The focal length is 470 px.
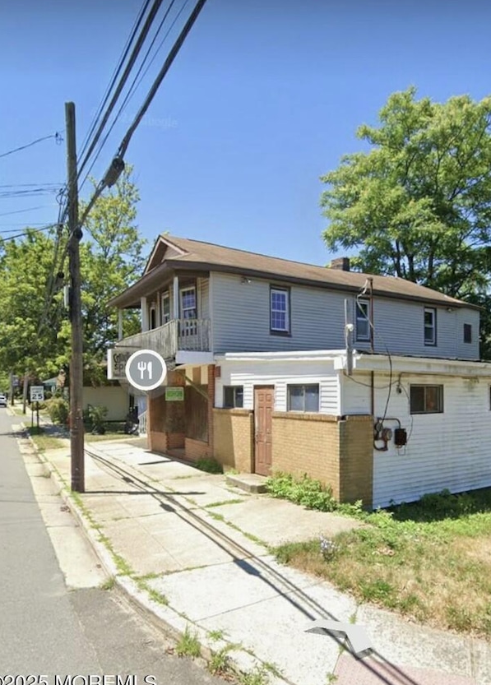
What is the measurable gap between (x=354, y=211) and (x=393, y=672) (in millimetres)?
29677

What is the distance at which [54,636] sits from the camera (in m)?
4.31

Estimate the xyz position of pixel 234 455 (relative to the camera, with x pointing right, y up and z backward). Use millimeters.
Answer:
(-279, -2914, -12123)

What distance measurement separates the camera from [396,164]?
30.7 meters

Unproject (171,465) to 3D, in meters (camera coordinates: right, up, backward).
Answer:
(-2.23, -3.69, -14.14)

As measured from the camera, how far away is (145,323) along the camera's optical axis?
1861 centimetres

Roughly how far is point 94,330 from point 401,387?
2062 centimetres

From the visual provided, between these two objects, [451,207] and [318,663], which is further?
[451,207]

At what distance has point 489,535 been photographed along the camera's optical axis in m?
7.69

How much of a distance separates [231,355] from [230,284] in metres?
2.75

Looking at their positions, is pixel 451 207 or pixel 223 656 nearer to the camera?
pixel 223 656

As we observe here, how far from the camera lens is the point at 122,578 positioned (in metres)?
5.54

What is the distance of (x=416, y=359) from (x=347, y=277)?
10.3 meters

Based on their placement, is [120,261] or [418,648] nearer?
[418,648]

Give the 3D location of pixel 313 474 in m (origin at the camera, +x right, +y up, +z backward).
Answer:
(1.39, -2.70, -9.56)

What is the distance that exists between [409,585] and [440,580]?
42 centimetres

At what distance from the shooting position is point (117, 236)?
3042 centimetres

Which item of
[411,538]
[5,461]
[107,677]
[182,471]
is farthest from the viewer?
[5,461]

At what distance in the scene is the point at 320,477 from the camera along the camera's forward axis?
9.39 m

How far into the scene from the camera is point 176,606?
15.7 feet

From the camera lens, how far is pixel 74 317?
11.1 m

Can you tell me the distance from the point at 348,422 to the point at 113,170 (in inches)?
243

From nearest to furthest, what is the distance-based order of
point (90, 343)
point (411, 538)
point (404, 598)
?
point (404, 598) → point (411, 538) → point (90, 343)
